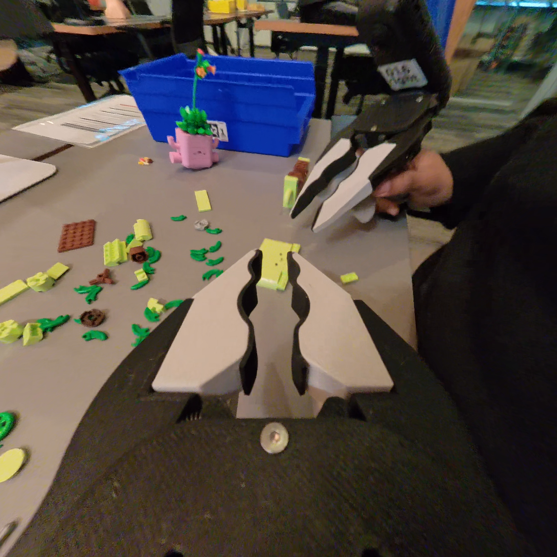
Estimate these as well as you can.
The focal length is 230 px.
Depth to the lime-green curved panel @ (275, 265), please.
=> 237 millimeters
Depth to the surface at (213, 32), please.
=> 3115 millimeters
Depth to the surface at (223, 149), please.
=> 433 millimeters
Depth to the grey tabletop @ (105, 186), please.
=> 343 millimeters
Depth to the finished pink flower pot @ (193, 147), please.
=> 349 millimeters
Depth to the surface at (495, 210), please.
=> 181 millimeters
